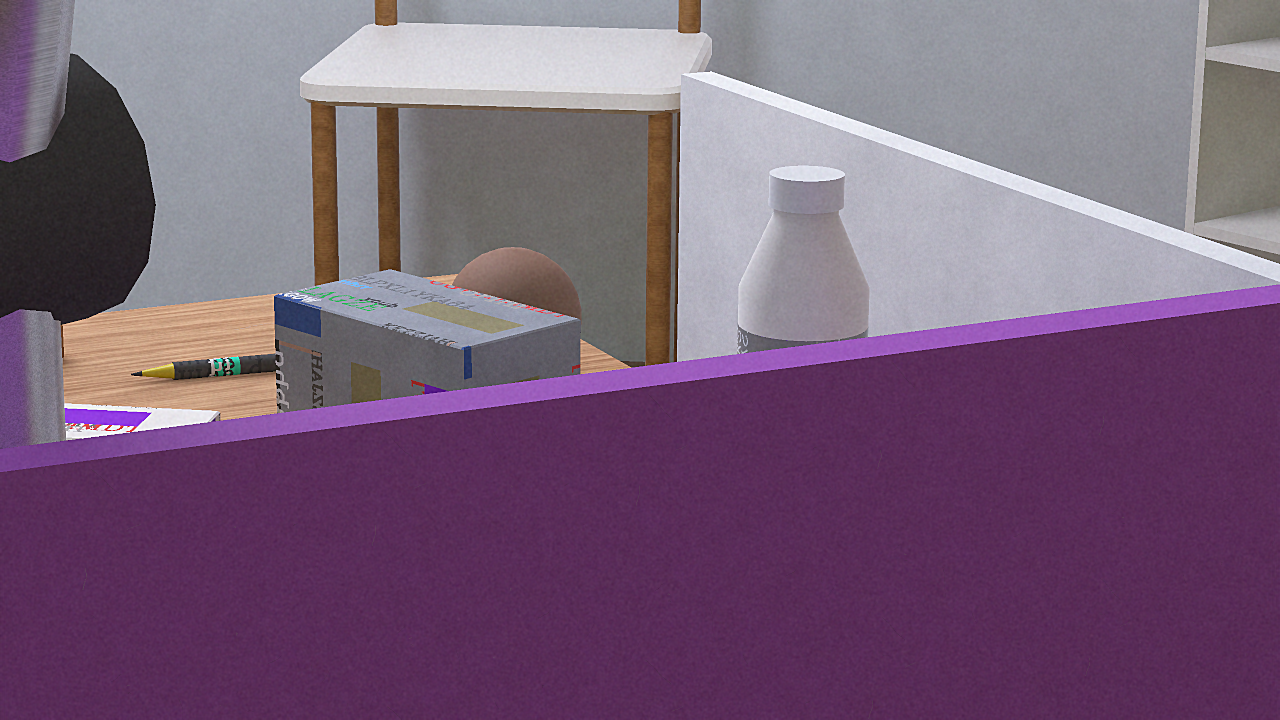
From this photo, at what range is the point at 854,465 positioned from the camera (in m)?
0.86

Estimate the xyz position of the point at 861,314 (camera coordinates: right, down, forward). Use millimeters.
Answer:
(88, -18, 1105)

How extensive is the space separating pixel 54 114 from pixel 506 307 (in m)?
0.37

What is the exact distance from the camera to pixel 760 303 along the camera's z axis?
1.10 m

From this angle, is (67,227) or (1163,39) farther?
(1163,39)

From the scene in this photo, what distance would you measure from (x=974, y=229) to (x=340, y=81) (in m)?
1.83

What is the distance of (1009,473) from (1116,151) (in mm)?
2717

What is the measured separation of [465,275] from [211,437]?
22.42 inches

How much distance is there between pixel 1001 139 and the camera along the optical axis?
355.7 cm

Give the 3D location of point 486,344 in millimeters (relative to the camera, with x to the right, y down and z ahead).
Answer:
(-64, -6, 1156)

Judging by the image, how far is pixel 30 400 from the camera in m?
0.88

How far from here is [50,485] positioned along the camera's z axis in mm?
746

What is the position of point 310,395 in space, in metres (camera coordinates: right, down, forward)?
(-0.145, 0.016, 1.224)

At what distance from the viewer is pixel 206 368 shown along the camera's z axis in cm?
135.8

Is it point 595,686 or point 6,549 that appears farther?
point 595,686

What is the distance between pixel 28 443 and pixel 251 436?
143mm

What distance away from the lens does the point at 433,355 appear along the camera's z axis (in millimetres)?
1161

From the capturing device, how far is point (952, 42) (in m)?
3.53

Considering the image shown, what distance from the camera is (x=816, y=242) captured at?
1.09 meters

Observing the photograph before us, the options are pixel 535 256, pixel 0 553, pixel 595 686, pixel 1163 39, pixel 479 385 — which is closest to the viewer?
pixel 0 553

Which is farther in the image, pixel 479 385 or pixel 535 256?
pixel 535 256

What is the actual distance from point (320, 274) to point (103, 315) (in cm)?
169.1

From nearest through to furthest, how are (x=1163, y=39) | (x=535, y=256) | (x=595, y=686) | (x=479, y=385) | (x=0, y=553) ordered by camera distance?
1. (x=0, y=553)
2. (x=595, y=686)
3. (x=479, y=385)
4. (x=535, y=256)
5. (x=1163, y=39)
